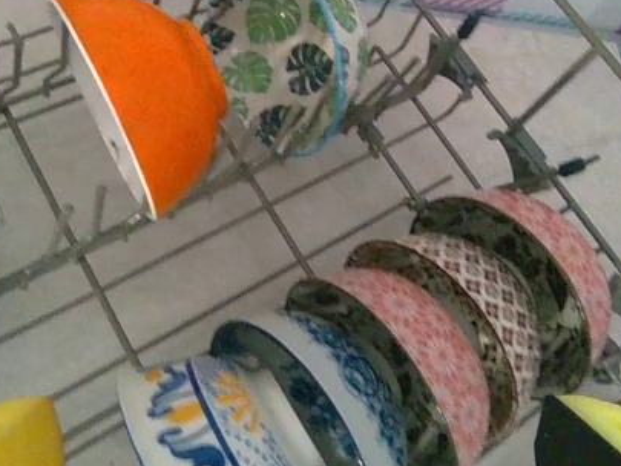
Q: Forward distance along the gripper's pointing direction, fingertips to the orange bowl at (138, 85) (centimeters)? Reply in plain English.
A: The remaining forward travel before the fingers are even with the orange bowl at (138, 85) is 17.3 cm.
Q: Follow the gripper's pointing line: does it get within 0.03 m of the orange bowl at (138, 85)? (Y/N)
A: N
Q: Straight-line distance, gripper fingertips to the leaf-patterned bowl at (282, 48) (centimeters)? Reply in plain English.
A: The separation between the fingertips and the leaf-patterned bowl at (282, 48) measures 33.0 cm.
